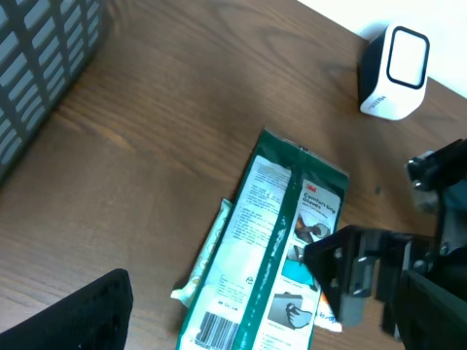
Give me the fingertip distance to the green packet at (254, 305). Give it in inches. Answer in a sentence.
=> That's about 9.9 inches.
Is the barcode at (217, 329) located at the right of the gripper, in this picture? Yes or no?
=> no
So how far away from us is the barcode at (217, 329) in this picture? Give it in inches. Answer in a sentence.
=> Its depth is about 12.1 inches.
